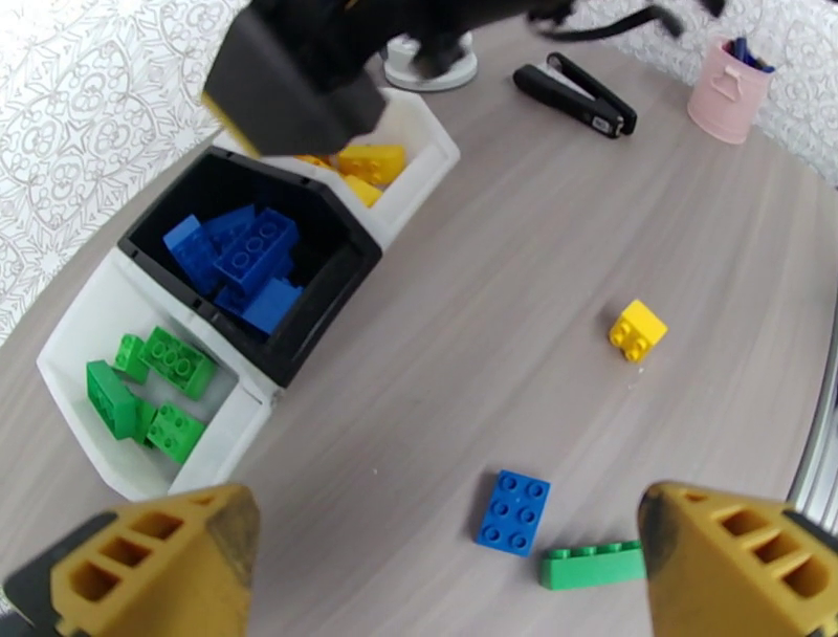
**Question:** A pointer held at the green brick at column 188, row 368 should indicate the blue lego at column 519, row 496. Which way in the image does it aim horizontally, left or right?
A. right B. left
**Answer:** A

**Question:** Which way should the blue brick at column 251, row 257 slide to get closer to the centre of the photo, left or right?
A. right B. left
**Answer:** A

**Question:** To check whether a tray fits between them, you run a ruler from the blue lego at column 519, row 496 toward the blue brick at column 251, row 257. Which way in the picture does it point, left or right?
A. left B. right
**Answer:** A

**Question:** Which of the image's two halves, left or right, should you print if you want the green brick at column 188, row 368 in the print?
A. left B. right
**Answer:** A

